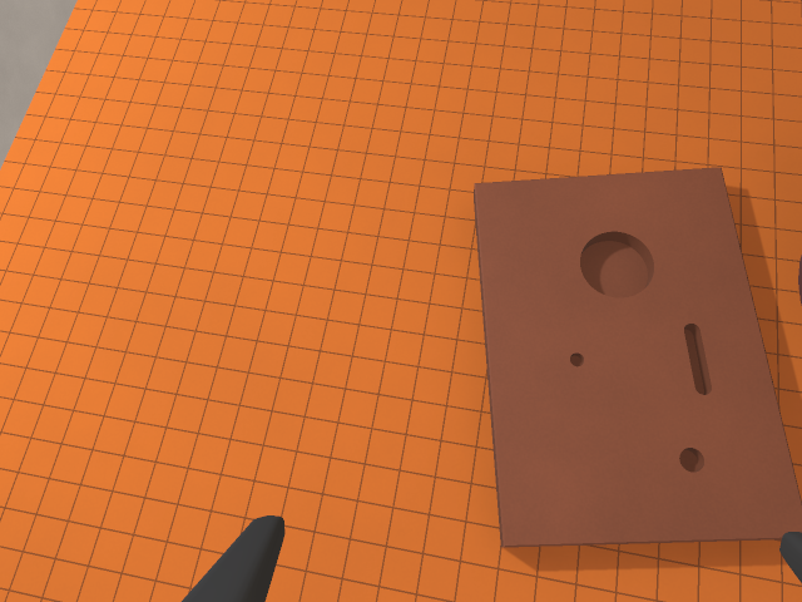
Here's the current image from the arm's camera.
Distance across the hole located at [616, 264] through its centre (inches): 0.9
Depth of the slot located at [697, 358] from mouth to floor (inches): 0.2
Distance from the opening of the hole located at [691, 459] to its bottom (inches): 0.2
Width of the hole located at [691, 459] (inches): 0.3
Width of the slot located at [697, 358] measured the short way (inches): 0.2
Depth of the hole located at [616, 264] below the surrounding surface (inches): 0.3
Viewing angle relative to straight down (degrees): 21
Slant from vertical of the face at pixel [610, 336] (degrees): 90
